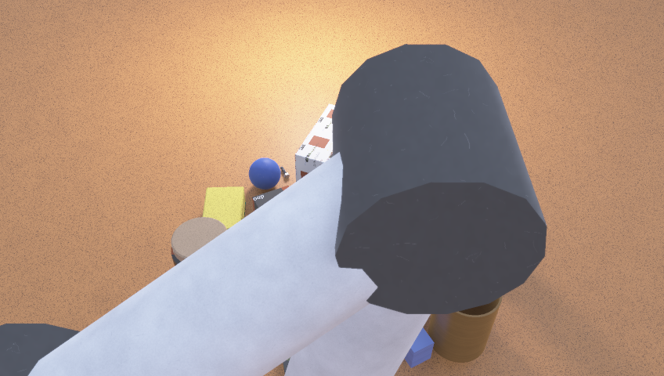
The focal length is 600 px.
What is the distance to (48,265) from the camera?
0.961 metres

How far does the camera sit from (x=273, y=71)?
135.1 cm

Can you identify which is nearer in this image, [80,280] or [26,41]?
[80,280]

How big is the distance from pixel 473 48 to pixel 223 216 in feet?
2.540

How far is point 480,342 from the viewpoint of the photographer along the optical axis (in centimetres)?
81.9

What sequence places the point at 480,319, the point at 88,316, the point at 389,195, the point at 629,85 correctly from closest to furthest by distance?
the point at 389,195
the point at 480,319
the point at 88,316
the point at 629,85

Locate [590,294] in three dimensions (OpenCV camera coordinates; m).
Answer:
(0.397, 0.164, 0.930)

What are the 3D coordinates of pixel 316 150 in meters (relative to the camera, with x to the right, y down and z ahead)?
(-0.026, -0.064, 1.018)

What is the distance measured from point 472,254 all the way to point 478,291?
0.031 metres

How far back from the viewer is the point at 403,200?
10.54 inches

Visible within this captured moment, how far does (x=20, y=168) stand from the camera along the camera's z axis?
1.119m

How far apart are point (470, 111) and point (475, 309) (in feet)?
2.074

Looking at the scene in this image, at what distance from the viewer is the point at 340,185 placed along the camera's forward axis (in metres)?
0.307

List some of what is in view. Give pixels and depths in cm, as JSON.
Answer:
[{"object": "ball", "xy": [265, 173], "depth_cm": 104.6}]

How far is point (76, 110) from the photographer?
1244 mm

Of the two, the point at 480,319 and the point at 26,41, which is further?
the point at 26,41

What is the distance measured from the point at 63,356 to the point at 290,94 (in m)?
1.011

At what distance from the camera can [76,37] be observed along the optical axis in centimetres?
144.7
